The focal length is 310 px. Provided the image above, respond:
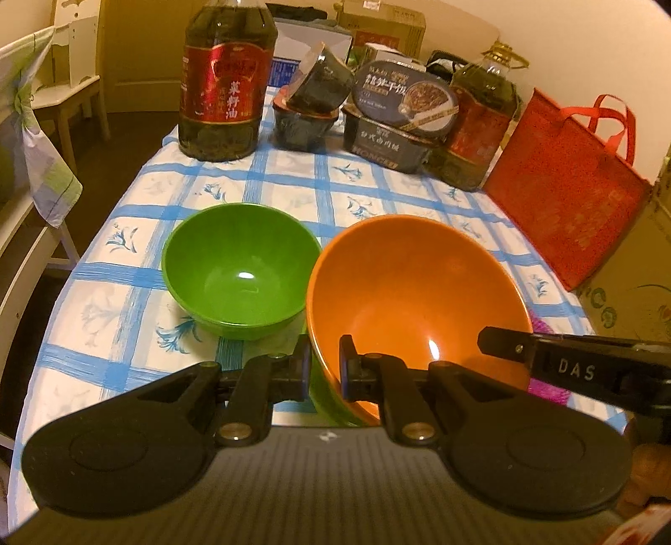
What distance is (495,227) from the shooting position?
570 mm

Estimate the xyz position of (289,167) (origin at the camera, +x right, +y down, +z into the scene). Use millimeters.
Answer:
(-68, -174, 533)

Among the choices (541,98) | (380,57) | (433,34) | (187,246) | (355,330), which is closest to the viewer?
(355,330)

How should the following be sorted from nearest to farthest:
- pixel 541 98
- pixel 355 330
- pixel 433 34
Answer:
pixel 355 330
pixel 541 98
pixel 433 34

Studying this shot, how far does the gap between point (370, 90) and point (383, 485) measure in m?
0.626

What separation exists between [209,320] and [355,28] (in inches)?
59.50

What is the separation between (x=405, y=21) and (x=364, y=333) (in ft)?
5.141

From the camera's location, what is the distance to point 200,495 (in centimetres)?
4.0

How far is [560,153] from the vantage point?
462 millimetres

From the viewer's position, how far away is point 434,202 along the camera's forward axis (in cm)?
57.1

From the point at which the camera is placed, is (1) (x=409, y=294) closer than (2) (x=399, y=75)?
Yes

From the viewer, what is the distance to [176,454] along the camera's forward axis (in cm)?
4.8

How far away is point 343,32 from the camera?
748mm

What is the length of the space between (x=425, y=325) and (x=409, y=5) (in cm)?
178.6

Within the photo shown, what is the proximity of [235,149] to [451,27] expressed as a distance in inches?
64.52

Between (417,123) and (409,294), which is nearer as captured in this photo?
(409,294)

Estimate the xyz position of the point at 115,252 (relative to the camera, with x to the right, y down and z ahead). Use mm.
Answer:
(-264, -16, 326)

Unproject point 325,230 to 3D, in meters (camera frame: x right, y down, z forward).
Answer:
(-0.003, -0.049, 0.438)

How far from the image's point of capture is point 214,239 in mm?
314

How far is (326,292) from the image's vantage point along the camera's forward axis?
18.9cm

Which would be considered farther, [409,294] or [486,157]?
[486,157]

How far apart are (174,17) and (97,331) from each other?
1.833 metres

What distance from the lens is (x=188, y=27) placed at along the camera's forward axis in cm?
35.8
